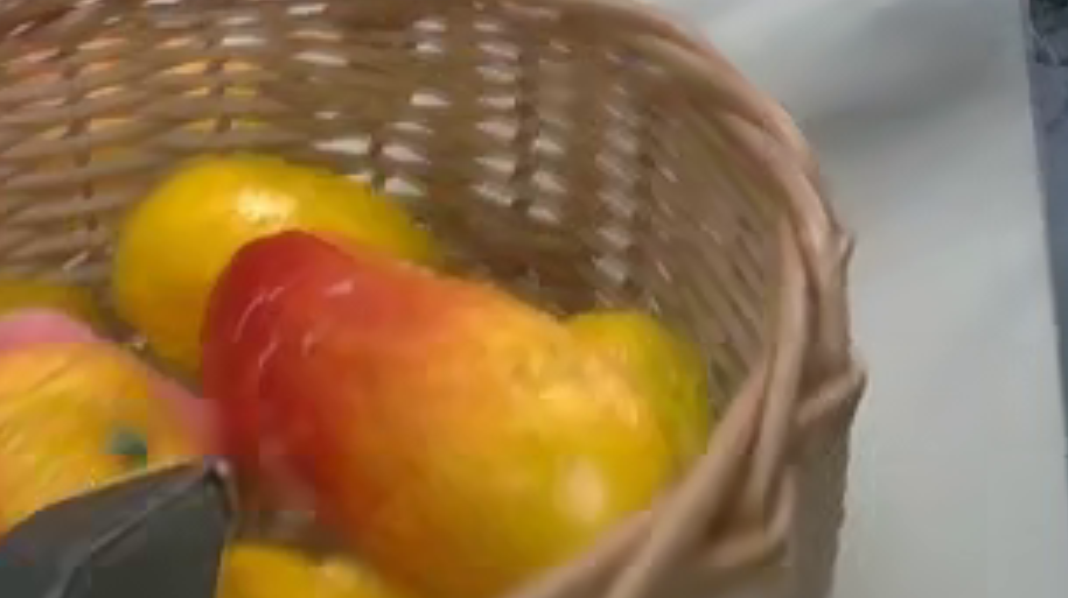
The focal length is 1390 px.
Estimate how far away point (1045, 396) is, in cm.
30.8
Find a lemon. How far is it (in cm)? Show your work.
Location: (215, 204)
Endpoints: (114, 303), (365, 188)
Apparent size = sqrt((365 - 114)^2 + (303 - 188)^2) = 276 px
True size: about 5.6 cm
Depth = focal length * true size / apparent size = 1390 * 5.6 / 276 = 28.2 cm
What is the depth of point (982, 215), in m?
0.357
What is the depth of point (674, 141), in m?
0.272
